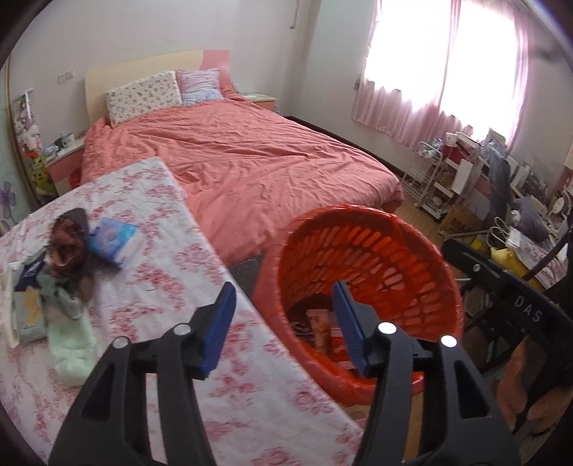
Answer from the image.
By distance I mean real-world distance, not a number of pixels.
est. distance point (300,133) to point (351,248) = 1102 mm
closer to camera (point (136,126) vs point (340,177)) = point (340,177)
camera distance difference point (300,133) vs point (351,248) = 890 mm
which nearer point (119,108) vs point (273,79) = point (119,108)
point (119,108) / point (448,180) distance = 2832 mm
